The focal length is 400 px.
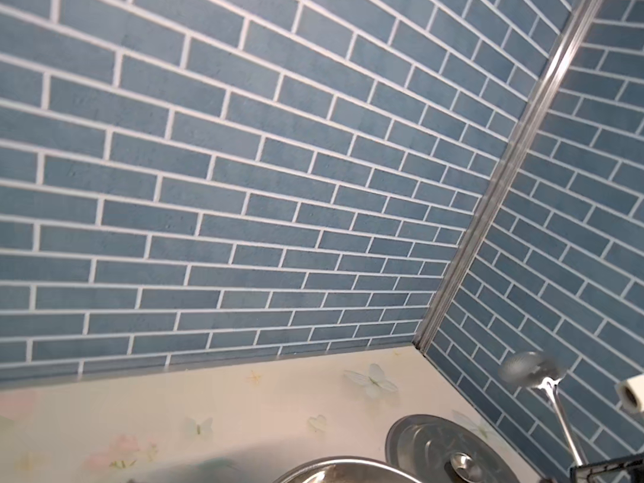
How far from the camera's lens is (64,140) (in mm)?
435

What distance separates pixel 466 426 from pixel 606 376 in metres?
0.28

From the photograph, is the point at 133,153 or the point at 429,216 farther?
the point at 429,216

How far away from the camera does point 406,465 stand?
62.1 cm

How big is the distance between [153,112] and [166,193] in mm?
96

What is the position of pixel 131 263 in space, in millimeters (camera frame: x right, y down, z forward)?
(-251, 29, 542)

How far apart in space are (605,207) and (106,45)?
0.83m

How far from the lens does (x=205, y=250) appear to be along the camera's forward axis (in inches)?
23.37

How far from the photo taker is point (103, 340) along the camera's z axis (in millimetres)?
568

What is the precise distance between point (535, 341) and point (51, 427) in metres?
0.86

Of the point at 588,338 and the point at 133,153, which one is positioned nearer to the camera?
the point at 133,153

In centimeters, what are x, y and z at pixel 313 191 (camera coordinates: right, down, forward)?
(-1.3, -7.2, 65.1)

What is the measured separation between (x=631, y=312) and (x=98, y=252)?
0.87 metres

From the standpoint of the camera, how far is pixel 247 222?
61.3 cm

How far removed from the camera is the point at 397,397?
0.79m

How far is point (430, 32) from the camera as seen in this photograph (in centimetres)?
62.4

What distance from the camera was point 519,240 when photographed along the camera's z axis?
869 mm

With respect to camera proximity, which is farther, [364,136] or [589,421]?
[589,421]

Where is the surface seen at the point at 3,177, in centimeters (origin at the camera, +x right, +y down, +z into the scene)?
(-31.8, -5.9, 42.3)

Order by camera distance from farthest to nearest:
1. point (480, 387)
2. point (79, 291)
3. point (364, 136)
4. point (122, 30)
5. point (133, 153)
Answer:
1. point (480, 387)
2. point (364, 136)
3. point (79, 291)
4. point (133, 153)
5. point (122, 30)

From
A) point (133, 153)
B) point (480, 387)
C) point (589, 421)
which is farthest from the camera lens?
point (480, 387)

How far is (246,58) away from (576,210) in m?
0.69

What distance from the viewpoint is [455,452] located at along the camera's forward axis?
2.233 ft
